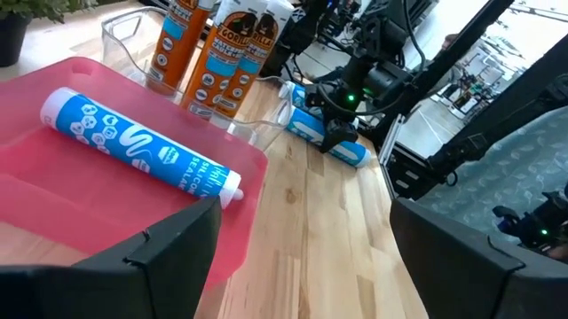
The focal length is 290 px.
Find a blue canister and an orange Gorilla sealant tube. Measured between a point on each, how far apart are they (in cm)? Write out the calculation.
Blue canister: at (74, 114), depth ≈ 30.4 cm
Orange Gorilla sealant tube: at (182, 32), depth ≈ 37.9 cm
Gap across the image ≈ 15.1 cm
Depth gap = 37.9 - 30.4 = 7.5 cm
Straight-line distance = √(gap across the image² + depth gap²) = √(15.1² + 7.5²) = 16.9 cm
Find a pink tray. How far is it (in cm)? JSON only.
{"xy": [50, 171], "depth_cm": 28.9}
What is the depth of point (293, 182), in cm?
51.0
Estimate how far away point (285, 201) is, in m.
0.46
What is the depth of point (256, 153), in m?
0.40
